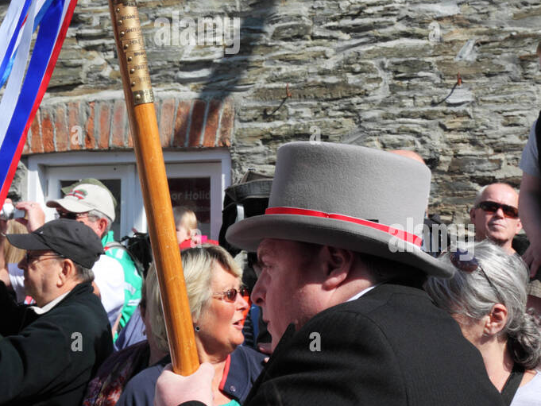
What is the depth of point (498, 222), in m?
4.035
